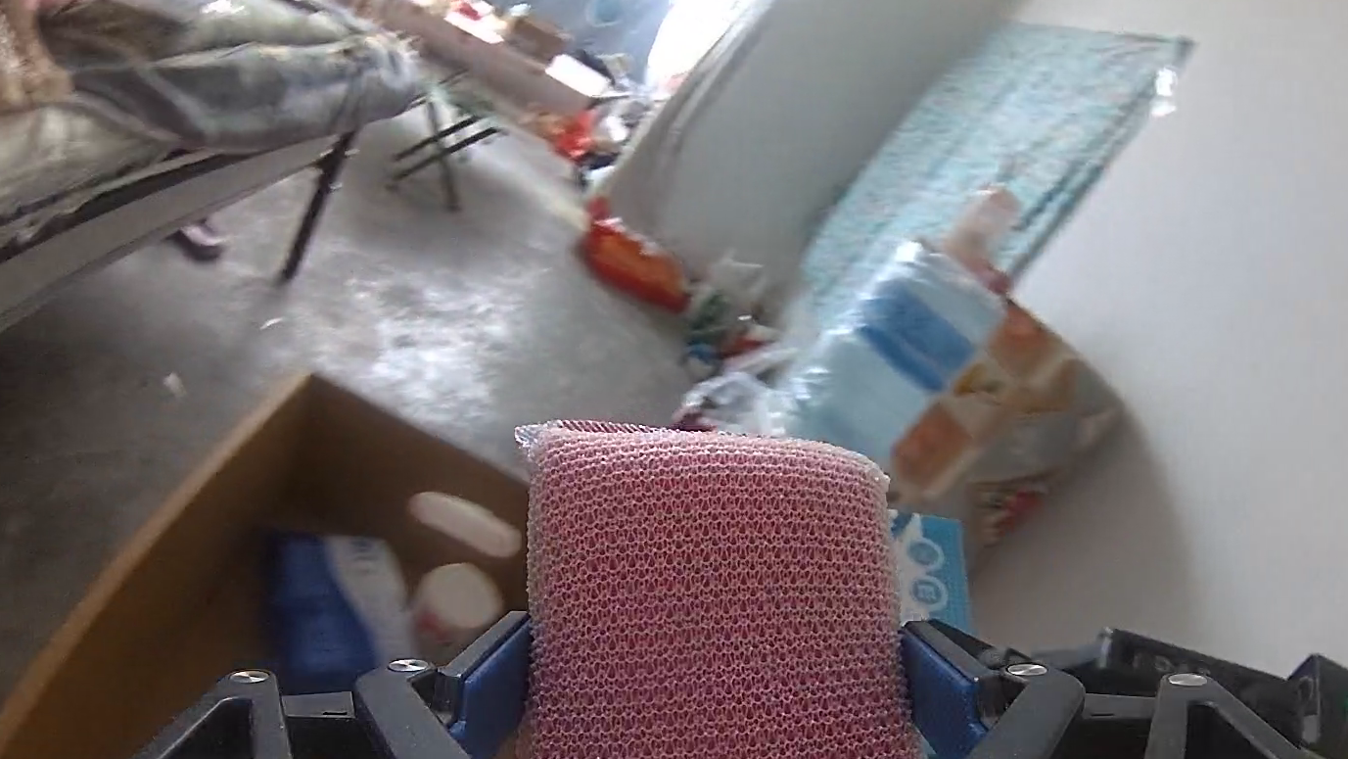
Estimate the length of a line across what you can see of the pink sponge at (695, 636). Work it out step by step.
Physical size ≈ 6.3 cm
Opposite edges: (532, 633), (897, 640)
Apparent size = √((897 - 532)² + (640 - 633)²) = 365 px
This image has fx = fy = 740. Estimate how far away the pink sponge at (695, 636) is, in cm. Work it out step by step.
Depth = focal length × physical size / apparent size = 740 × 6.3 / 365 = 12.8 cm
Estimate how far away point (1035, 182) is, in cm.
130.7
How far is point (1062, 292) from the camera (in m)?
1.102
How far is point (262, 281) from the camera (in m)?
1.196
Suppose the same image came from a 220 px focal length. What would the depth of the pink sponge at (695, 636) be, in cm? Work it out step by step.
Depth = focal length × physical size / apparent size = 220 × 6.3 / 365 = 3.8 cm
